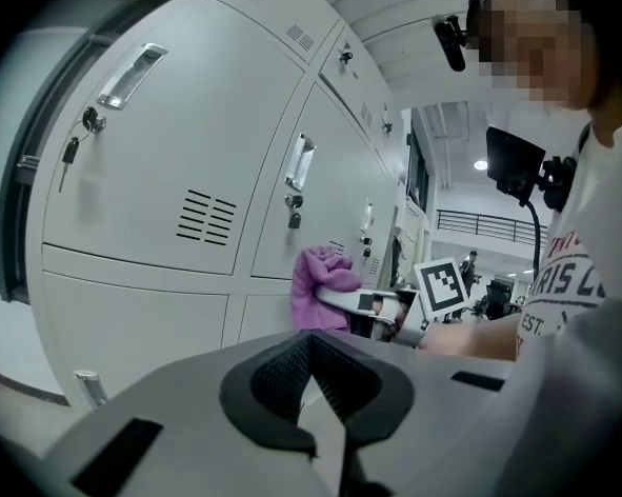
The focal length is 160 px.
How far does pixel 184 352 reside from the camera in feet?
0.56

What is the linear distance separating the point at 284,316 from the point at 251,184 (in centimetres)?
25.1

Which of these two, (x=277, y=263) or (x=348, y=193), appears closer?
(x=277, y=263)

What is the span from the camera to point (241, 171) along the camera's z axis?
0.20m

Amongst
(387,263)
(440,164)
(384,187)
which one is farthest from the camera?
(440,164)

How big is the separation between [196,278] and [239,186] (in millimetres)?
138

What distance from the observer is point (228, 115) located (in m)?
0.17

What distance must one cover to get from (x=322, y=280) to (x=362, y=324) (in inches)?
3.32

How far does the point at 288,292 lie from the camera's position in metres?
0.30

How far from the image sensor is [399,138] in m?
0.63

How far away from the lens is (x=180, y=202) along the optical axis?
0.15 m

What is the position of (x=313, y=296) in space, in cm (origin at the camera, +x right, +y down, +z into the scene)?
(0.3, 6.3, 20.3)

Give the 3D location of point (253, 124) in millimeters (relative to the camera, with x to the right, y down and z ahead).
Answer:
(-85, -184, 195)

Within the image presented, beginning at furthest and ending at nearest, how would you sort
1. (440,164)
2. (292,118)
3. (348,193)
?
(440,164) → (348,193) → (292,118)

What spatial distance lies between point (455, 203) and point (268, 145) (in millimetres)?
6684

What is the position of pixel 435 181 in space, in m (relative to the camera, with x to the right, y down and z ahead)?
(4.086, -2.236, 4.270)

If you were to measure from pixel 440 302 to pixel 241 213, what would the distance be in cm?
27.7

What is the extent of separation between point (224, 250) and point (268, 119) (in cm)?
21.4

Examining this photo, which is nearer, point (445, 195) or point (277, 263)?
point (277, 263)

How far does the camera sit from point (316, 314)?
0.20 m

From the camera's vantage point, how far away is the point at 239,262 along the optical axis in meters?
0.22

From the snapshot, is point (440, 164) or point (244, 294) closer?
point (244, 294)

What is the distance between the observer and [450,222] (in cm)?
440.2
